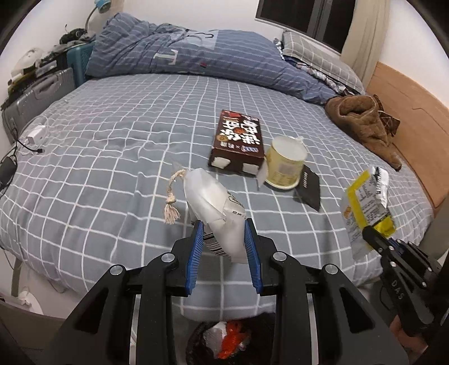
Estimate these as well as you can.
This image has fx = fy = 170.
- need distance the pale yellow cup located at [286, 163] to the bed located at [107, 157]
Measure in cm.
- 32.2cm
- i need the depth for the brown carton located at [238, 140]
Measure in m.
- 0.300m
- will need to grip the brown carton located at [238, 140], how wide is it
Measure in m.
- 0.090m
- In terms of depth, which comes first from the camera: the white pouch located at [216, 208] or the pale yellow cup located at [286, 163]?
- the white pouch
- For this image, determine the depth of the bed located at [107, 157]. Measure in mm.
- 271mm
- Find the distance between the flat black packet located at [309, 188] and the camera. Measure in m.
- 0.301m
